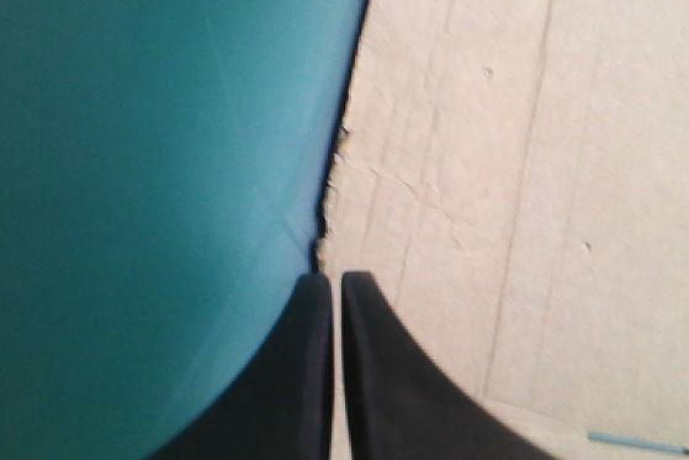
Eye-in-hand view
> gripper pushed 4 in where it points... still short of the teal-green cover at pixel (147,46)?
yes
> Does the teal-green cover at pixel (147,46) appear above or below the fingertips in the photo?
above
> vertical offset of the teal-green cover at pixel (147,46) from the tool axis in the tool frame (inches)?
up 0.7 in
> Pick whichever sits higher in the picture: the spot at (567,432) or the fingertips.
the fingertips
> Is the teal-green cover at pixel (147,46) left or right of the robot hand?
left
